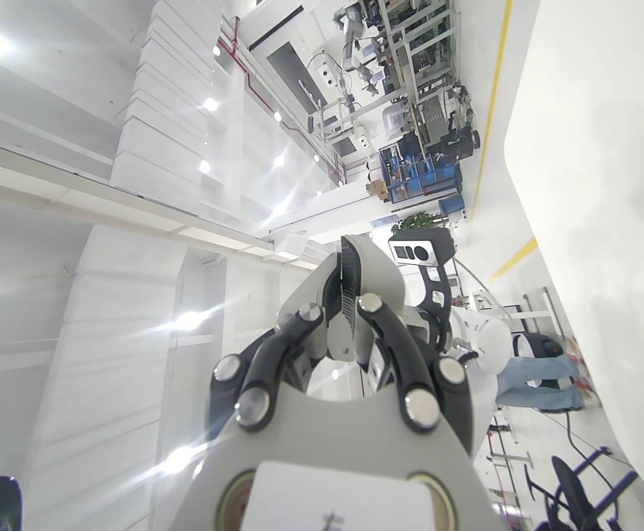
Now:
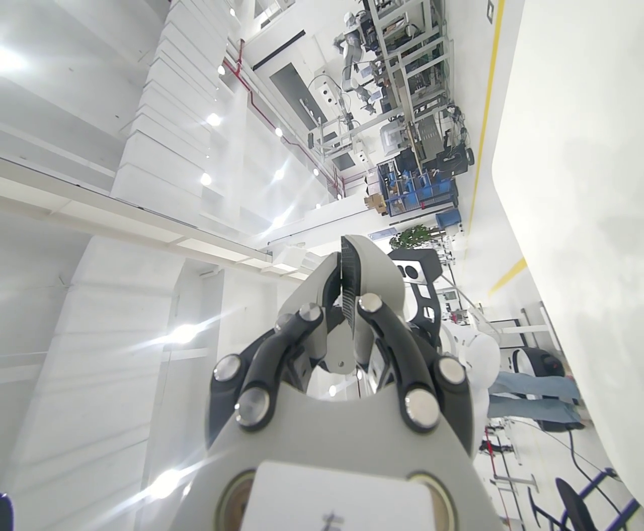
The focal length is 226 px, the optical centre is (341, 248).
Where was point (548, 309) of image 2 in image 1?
[559, 293]
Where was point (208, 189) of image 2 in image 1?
[207, 177]
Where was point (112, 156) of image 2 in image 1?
[109, 143]
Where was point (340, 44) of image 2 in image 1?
[340, 19]
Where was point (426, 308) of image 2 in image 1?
[436, 293]
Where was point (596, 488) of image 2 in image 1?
[591, 464]
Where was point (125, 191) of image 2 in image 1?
[124, 180]
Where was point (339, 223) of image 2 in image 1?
[340, 210]
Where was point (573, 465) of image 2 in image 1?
[569, 444]
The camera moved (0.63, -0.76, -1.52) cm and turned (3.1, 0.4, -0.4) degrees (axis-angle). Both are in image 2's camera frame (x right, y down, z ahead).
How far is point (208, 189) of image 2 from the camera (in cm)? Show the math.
Match in image 1: (207, 177)
Lens distortion: small
Without the rotation = (207, 177) rotated by (-3.1, -0.4, 0.4) degrees = (207, 189)
Parallax in x = 207 − 208 = -1 px, too small to triangulate
Depth ≈ 464.5 cm
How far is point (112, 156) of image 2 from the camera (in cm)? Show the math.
Match in image 1: (109, 143)
Lens distortion: small
Without the rotation = (109, 143) rotated by (-3.1, -0.4, 0.4) degrees = (112, 155)
Parallax in y = 155 − 156 = -1 px, too small to triangulate
Depth ≈ 373.6 cm
